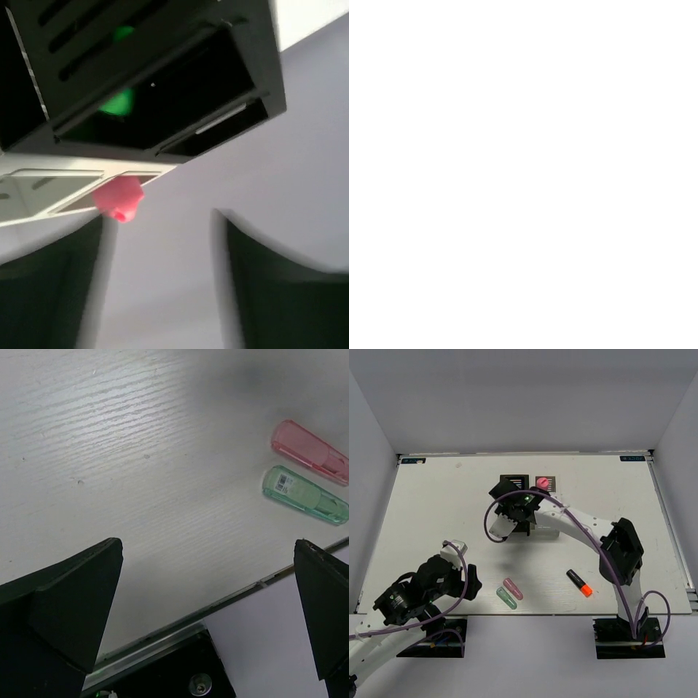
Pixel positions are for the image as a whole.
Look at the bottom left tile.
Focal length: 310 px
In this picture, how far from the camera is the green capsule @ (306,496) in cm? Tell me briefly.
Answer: Looks like 26.3 cm.
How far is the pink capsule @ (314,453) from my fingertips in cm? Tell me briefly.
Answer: roughly 15.9 cm
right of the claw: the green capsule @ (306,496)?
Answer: Yes
